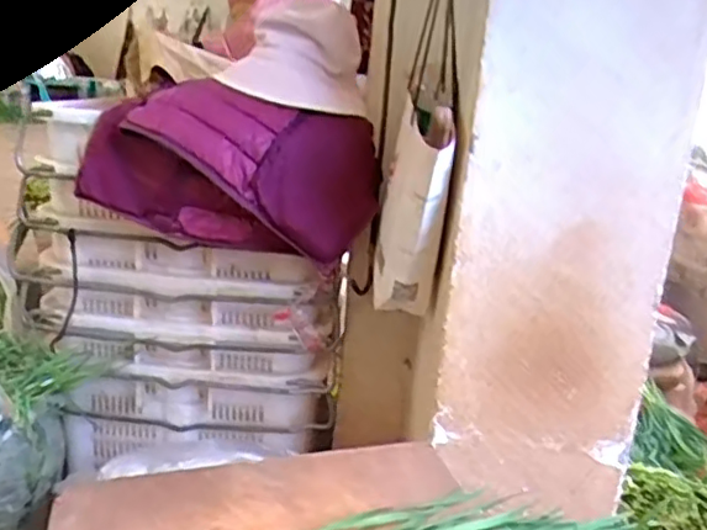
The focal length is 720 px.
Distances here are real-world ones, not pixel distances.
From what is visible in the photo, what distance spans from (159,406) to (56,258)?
0.975 feet

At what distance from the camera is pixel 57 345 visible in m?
1.17

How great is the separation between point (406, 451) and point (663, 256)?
1.359 ft

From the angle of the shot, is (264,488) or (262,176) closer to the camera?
(264,488)

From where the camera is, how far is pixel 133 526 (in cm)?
72.9

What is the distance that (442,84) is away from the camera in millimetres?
971

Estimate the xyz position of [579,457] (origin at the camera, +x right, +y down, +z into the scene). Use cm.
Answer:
(31.5, 26.9, 100.3)

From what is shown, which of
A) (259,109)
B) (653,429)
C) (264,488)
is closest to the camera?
(264,488)

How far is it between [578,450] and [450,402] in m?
0.20

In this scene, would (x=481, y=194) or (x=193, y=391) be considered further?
(x=193, y=391)

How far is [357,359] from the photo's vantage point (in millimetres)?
1380

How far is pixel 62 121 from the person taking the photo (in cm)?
107.5

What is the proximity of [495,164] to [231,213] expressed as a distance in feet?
1.26

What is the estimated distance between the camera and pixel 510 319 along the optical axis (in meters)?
0.95

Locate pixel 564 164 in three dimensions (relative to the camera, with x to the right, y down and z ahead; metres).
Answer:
(0.275, -0.131, 0.937)

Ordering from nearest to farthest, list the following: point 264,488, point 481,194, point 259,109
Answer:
point 264,488
point 481,194
point 259,109

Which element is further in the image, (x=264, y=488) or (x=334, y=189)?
(x=334, y=189)

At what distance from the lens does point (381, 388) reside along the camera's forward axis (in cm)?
140.8

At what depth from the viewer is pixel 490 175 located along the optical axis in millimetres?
914

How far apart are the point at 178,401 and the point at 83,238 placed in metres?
0.31

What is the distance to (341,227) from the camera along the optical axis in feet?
3.46

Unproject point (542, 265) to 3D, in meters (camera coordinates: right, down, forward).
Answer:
(0.241, 0.001, 0.918)

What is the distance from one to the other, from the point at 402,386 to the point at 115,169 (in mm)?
691
